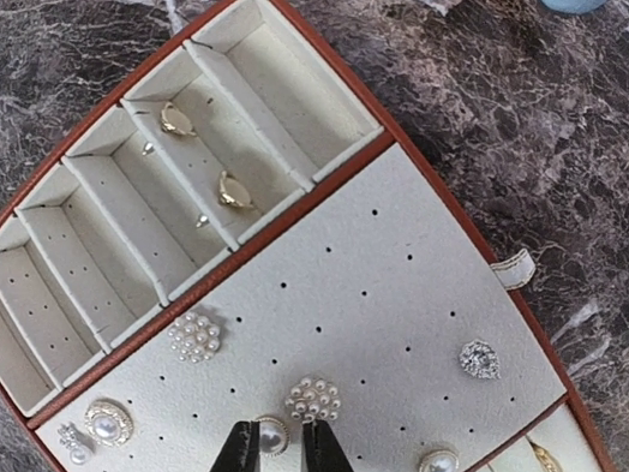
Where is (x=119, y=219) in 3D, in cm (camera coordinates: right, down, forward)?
(-5.4, -0.5, 10.5)

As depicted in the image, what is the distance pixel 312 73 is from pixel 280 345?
0.079 metres

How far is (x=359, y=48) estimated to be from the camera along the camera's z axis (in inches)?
4.78

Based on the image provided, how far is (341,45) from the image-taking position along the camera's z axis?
0.122m

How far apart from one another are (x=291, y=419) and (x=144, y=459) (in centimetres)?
4.9

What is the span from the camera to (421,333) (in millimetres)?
101

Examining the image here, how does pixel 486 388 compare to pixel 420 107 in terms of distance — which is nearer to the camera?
pixel 486 388

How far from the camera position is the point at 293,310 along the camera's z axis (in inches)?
4.02

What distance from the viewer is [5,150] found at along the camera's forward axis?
12.6 cm

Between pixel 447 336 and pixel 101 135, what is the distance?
4.40 inches

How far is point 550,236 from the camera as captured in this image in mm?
122

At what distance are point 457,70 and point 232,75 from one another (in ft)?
0.234

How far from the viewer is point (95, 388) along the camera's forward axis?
0.105 metres

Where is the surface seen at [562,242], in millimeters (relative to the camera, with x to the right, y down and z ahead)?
(84, 2, 122)

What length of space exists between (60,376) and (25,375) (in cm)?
2.9

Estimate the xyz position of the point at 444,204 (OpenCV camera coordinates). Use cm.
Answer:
(3.3, -0.8, 9.9)

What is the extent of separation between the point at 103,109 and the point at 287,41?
0.185ft

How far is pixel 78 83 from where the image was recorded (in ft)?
0.409

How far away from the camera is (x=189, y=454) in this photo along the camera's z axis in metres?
0.105

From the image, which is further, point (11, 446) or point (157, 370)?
point (11, 446)
